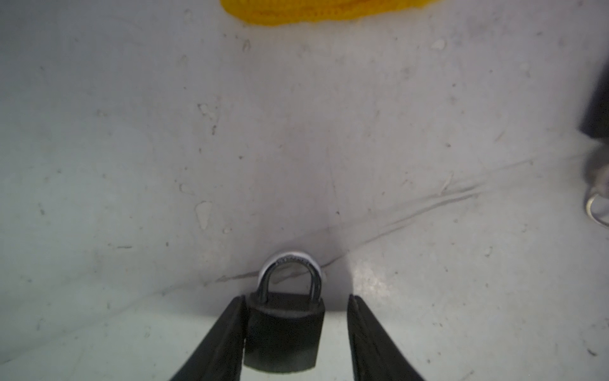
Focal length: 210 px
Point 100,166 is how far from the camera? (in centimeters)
It's about 8.2 centimeters away.
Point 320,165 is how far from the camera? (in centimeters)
It's about 8.5 centimeters away.
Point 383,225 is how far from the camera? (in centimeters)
It's about 9.1 centimeters away.
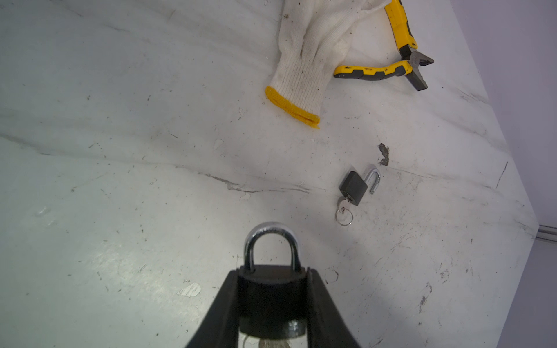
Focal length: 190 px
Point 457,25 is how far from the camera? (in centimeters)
It's about 33.0 centimeters away.
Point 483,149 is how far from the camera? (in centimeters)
It's about 38.7 centimeters away.
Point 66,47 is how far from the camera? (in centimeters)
It's about 14.0 centimeters away.
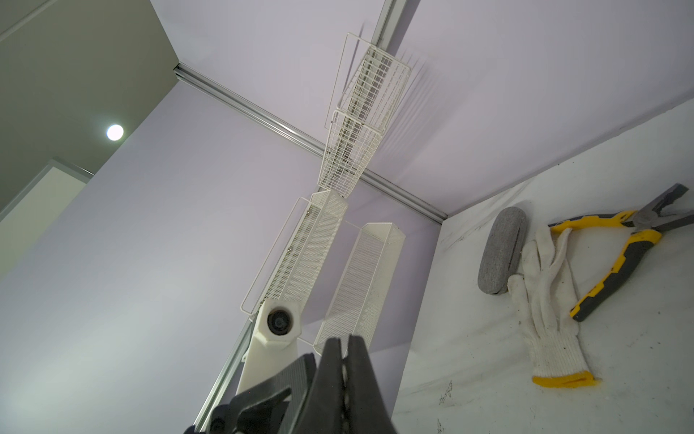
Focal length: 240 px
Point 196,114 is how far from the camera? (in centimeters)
It's about 73.7 centimeters away.
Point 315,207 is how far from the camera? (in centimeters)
It's about 70.3 centimeters away.
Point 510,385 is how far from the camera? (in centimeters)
It's about 35.1 centimeters away.
